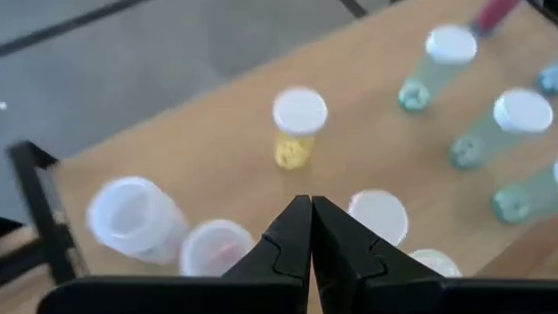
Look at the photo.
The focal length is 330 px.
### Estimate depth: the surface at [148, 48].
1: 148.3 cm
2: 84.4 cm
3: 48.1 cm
1

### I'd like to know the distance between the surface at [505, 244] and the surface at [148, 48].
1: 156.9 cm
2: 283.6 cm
1

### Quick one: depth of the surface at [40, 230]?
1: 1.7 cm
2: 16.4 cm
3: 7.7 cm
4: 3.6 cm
2

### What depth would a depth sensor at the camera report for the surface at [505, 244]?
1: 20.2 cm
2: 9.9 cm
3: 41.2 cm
1

